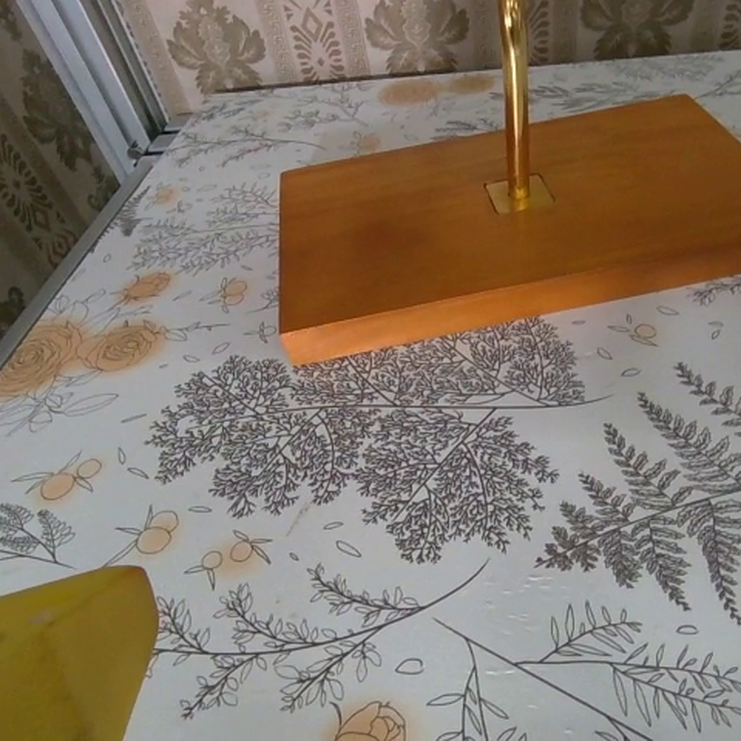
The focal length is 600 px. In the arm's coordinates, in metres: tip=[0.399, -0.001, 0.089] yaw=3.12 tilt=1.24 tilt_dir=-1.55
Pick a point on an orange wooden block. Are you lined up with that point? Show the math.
Orange wooden block: at (545, 218)
Where the gripper would land if lowered straight down: (483, 720)
Gap right in the picture: about 0.035 m
Gap up in the picture: about 0.179 m
Picture right, in the arm's axes = (cos(yaw), sin(yaw)) = (cos(3.12), sin(3.12)) = (-1.000, 0.022)
Picture up, in the arm's axes = (-sin(yaw), cos(yaw)) = (-0.022, -1.000)
Move = gap right * picture right + gap up * picture up = 0.035 * (-1.000, 0.022) + 0.179 * (-0.022, -1.000) = (-0.039, -0.178) m
New position = tip + move = (0.399, -0.001) + (-0.039, -0.178) = (0.360, -0.179) m
Length of the move = sqrt((-0.039)^2 + (-0.178)^2) = 0.182 m
Lined up (within 0.02 m)? 0.182 >= 0.02, so no
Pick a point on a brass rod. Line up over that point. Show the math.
Brass rod: at (516, 93)
Where the gripper would land if lowered straight down: (483, 720)
Gap right in the picture: about 0.026 m
Gap up in the picture: about 0.189 m
Picture right, in the arm's axes = (cos(yaw), sin(yaw)) = (cos(3.12), sin(3.12)) = (-1.000, 0.022)
Picture up, in the arm's axes = (-sin(yaw), cos(yaw)) = (-0.022, -1.000)
Move = gap right * picture right + gap up * picture up = 0.026 * (-1.000, 0.022) + 0.189 * (-0.022, -1.000) = (-0.030, -0.188) m
New position = tip + move = (0.399, -0.001) + (-0.030, -0.188) = (0.369, -0.189) m
Length of the move = sqrt((-0.030)^2 + (-0.188)^2) = 0.190 m
Already lined up (within 0.02 m)? 0.190 >= 0.02, so no
